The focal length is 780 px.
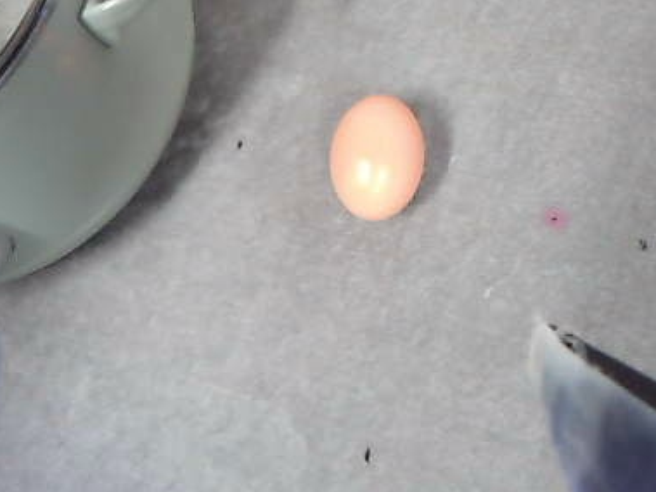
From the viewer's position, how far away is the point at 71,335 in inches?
15.47

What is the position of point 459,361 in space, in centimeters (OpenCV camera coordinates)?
(5.7, 5.0, 34.8)

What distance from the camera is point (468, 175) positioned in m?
0.369

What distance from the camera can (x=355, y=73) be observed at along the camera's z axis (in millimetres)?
396

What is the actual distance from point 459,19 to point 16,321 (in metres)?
0.275

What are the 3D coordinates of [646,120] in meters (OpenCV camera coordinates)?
(0.143, -0.057, 0.358)

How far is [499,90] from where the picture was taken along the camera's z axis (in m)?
0.377

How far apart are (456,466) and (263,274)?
0.122 m

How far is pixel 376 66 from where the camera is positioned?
0.395m

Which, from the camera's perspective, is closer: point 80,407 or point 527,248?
point 527,248

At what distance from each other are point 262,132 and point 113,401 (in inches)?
5.99

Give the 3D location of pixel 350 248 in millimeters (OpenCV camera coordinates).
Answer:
(11, 1, 373)

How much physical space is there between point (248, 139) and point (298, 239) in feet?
0.204

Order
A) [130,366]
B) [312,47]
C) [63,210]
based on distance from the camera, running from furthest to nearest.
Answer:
1. [312,47]
2. [130,366]
3. [63,210]

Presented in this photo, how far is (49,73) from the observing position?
0.294m

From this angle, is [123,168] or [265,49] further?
[265,49]

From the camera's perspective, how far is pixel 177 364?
376mm

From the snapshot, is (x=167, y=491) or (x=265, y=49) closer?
(x=167, y=491)

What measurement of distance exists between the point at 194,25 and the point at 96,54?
4.96 inches

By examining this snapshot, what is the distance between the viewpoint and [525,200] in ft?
1.182

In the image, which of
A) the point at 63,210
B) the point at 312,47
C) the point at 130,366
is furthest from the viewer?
the point at 312,47

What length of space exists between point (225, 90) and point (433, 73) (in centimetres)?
11.0

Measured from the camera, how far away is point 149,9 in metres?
0.335
